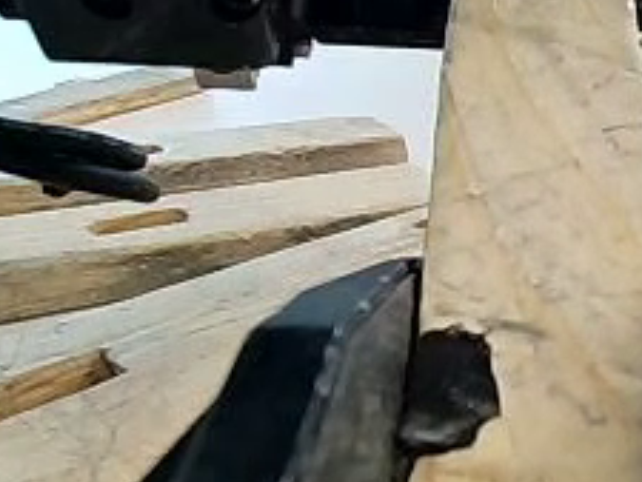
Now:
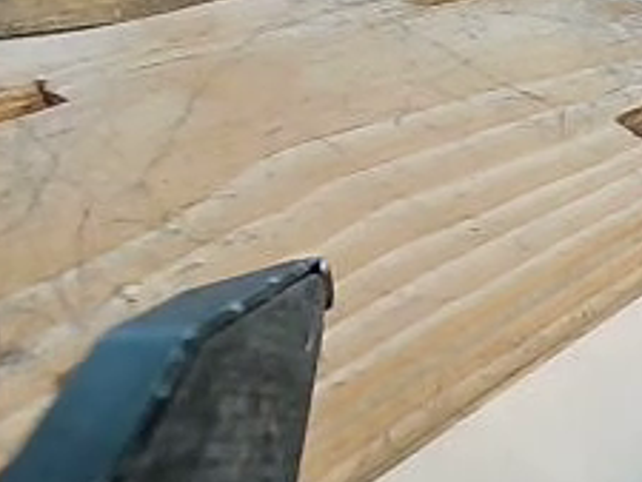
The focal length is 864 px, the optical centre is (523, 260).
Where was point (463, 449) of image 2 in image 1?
out of view
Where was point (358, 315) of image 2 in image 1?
out of view
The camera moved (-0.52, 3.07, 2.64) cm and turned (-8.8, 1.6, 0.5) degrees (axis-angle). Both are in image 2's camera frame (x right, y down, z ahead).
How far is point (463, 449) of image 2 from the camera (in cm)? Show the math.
Match in image 1: out of view, so can't triangulate
Depth ≈ 16.9 cm
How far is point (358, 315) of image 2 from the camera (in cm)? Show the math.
Match in image 1: out of view, so can't triangulate
Depth ≈ 15.8 cm
